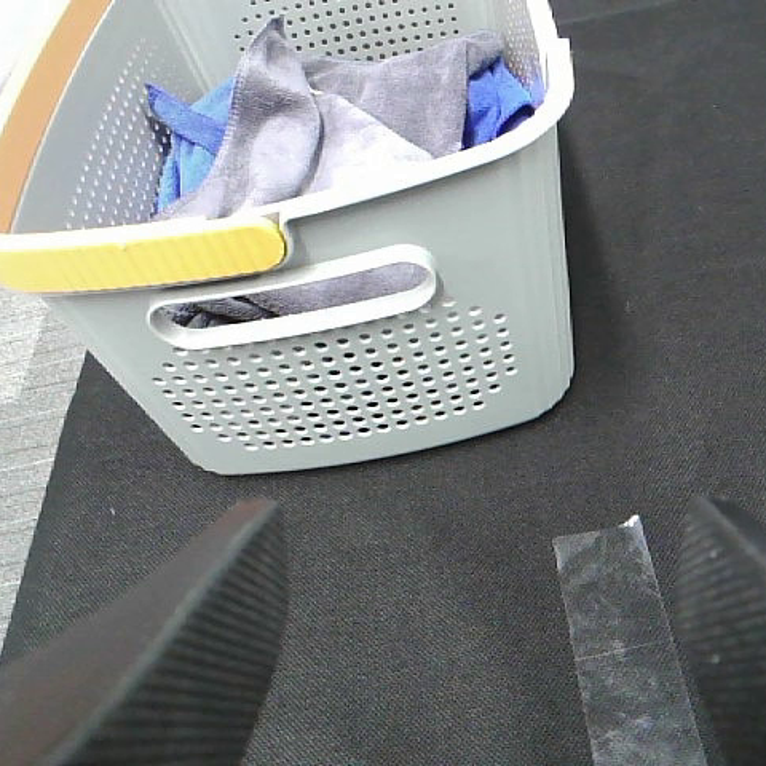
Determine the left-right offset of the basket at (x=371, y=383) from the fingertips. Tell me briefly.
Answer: Around 5.0 centimeters to the left.
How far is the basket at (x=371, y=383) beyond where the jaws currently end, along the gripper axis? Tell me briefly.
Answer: I'd say 25.5 centimeters.
